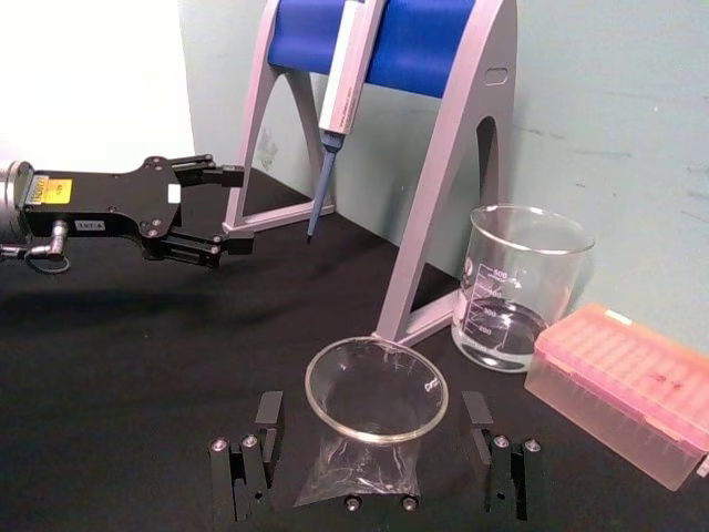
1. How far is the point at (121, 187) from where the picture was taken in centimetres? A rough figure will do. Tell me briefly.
31cm.
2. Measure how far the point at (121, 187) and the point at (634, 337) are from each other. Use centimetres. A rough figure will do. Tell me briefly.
Looks like 40cm.
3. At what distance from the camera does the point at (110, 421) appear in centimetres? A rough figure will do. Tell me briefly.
Roughly 29cm.
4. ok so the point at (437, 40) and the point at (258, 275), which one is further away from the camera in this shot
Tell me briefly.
the point at (258, 275)
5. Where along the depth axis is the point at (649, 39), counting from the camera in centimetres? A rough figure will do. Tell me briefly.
30cm.
